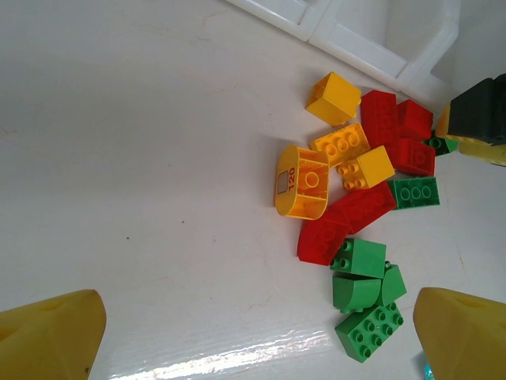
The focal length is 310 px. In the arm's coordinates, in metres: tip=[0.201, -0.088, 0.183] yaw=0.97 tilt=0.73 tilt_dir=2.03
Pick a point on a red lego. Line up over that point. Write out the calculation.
Red lego: at (322, 235)
Going straight down, the gripper lands at: (173, 268)
Offset right in the picture ≈ 0.128 m
Offset up in the picture ≈ 0.026 m
Picture right, in the arm's axes = (cos(yaw), sin(yaw)) = (cos(0.97), sin(0.97)) = (0.565, 0.825)
Picture up, in the arm's axes = (-sin(yaw), cos(yaw)) = (-0.825, 0.565)
Move = offset right × picture right + offset up × picture up = 0.128 × (0.565, 0.825) + 0.026 × (-0.825, 0.565) = (0.051, 0.120) m
New position = tip + move = (0.201, -0.088) + (0.051, 0.120) = (0.252, 0.032) m
Length of the move = √(0.051² + 0.120²) = 0.130 m
Lined up to begin with (within 0.02 m)? 0.130 ≥ 0.02, so no
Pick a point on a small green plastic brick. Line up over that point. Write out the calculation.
Small green plastic brick: at (362, 332)
Going straight down, the gripper lands at: (173, 268)
Offset right in the picture ≈ 0.171 m
Offset up in the picture ≈ -0.064 m
Picture right, in the arm's axes = (cos(yaw), sin(yaw)) = (cos(0.97), sin(0.97)) = (0.565, 0.825)
Picture up, in the arm's axes = (-sin(yaw), cos(yaw)) = (-0.825, 0.565)
Move = offset right × picture right + offset up × picture up = 0.171 × (0.565, 0.825) + (-0.064) × (-0.825, 0.565) = (0.149, 0.105) m
New position = tip + move = (0.201, -0.088) + (0.149, 0.105) = (0.350, 0.017) m
Length of the move = √(0.149² + 0.105²) = 0.182 m
Lined up to begin with (within 0.02 m)? 0.182 ≥ 0.02, so no
